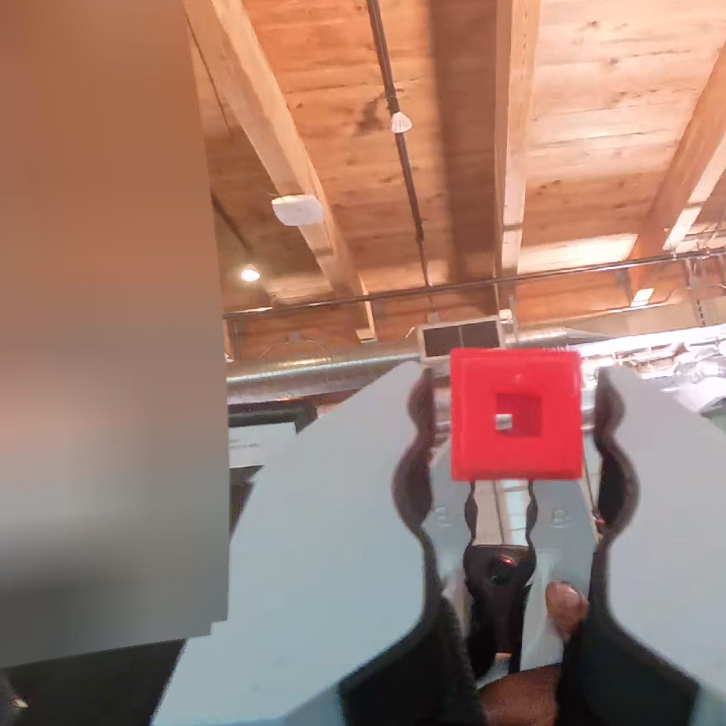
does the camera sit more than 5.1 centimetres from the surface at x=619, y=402 Yes.
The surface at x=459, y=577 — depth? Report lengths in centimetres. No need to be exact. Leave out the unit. 22
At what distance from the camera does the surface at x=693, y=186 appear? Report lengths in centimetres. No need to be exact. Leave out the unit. 369
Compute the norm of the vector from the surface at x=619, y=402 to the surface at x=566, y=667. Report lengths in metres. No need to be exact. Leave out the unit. 0.13
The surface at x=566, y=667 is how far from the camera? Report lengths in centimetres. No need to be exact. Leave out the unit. 19
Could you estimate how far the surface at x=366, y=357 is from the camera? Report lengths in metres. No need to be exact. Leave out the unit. 5.06
